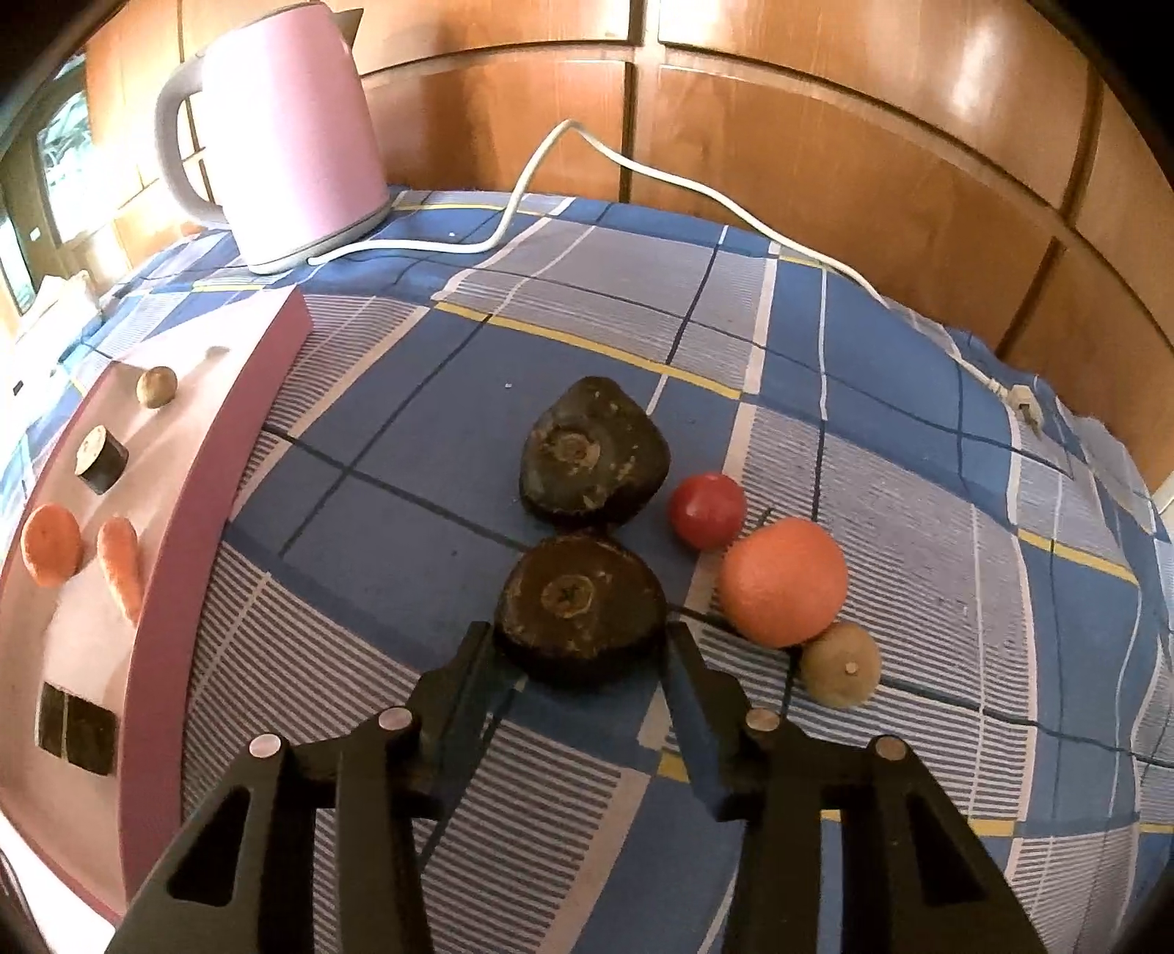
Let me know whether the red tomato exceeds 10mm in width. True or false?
true

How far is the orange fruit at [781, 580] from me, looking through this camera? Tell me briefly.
Roughly 109mm.

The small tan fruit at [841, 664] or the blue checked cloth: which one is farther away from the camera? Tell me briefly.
The blue checked cloth is further away.

